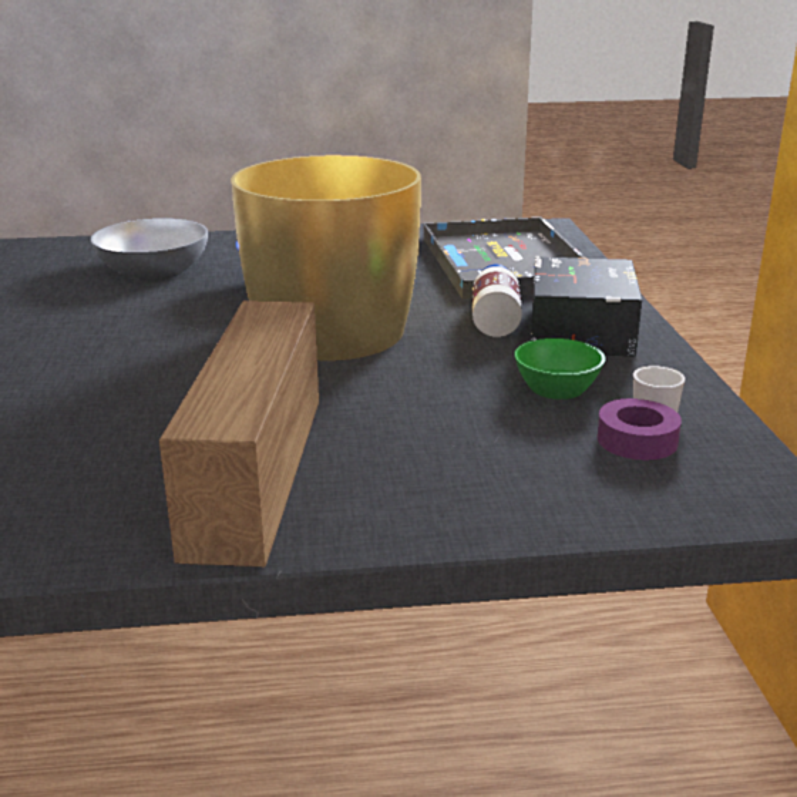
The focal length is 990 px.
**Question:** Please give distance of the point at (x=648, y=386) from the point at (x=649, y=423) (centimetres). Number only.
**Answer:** 2.9

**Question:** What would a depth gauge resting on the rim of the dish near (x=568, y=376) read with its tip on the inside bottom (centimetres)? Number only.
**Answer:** 2.2

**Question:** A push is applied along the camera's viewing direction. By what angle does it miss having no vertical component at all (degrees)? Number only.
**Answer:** 26

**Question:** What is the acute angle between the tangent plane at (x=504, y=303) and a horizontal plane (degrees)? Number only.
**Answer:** 90

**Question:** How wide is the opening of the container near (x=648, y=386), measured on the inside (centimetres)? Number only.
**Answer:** 3.3

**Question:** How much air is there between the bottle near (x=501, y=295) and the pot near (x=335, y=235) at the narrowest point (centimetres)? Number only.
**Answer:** 5.4

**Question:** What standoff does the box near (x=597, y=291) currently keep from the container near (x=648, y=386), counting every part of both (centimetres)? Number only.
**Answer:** 7.7

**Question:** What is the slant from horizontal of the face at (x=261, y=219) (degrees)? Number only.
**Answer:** 89

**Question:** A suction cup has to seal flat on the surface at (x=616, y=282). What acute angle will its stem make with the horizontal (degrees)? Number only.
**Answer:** 90

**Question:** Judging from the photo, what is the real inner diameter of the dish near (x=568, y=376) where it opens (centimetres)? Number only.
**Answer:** 6.5

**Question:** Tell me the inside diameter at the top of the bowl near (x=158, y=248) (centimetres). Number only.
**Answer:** 11.2

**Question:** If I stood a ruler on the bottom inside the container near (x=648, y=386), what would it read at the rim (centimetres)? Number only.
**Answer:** 2.1

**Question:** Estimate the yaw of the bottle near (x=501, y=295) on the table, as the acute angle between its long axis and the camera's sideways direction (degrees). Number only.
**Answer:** 86

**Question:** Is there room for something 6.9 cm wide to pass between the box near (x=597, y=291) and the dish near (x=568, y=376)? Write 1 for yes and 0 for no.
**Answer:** 0

